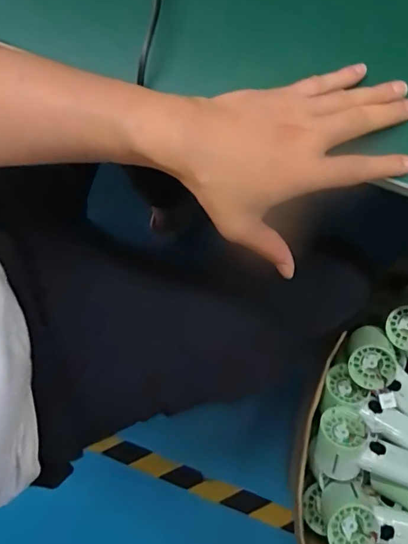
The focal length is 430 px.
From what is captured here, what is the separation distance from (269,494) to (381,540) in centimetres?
52.5

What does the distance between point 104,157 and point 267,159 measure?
0.124 m

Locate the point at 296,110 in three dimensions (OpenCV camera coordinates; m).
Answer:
(0.069, -0.120, 0.295)

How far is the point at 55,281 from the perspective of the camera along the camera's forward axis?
3.681 ft

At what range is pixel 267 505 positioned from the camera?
103.4 cm

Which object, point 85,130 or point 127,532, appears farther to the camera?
point 127,532

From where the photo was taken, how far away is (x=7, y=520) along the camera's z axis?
971 mm

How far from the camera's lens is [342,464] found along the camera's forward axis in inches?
21.82

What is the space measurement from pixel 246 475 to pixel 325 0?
0.992 meters

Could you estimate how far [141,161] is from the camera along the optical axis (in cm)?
31.7

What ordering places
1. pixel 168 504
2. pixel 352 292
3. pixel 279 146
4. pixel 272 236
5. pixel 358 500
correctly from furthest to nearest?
pixel 168 504 → pixel 352 292 → pixel 358 500 → pixel 272 236 → pixel 279 146

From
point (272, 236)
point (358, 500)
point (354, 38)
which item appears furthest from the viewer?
point (358, 500)

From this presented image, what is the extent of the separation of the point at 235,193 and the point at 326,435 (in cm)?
39.5

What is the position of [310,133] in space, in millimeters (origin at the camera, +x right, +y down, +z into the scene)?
(78, -102, 290)

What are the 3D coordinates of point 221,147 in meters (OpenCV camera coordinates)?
(0.014, -0.089, 0.293)

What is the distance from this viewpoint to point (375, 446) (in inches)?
21.38

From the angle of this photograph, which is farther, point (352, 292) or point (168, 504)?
point (168, 504)

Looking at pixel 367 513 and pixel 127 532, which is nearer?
pixel 367 513

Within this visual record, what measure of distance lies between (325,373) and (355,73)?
0.427 metres

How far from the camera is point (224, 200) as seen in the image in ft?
0.997

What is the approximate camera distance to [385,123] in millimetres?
300

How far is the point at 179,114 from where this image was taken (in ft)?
0.984

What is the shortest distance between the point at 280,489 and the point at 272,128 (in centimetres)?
95.0
